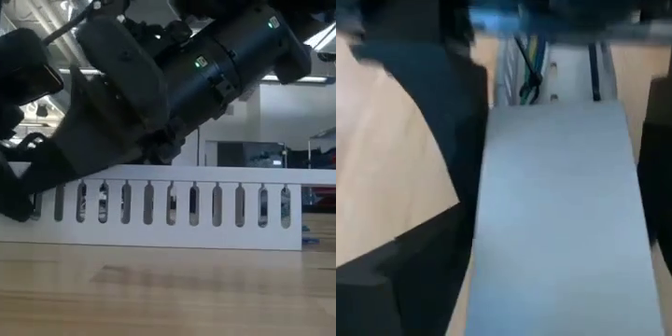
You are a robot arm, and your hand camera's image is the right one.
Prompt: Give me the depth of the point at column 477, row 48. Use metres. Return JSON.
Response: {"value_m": 0.209}

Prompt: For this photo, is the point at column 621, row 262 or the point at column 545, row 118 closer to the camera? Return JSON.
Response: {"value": "point at column 621, row 262"}

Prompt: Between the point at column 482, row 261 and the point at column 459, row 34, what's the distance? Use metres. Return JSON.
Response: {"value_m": 0.068}

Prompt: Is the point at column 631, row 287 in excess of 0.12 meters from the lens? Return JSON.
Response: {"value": false}

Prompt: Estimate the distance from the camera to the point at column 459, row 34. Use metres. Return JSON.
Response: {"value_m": 0.095}

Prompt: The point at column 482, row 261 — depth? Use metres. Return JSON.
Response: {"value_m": 0.082}

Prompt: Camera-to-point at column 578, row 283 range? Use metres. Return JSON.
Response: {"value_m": 0.076}

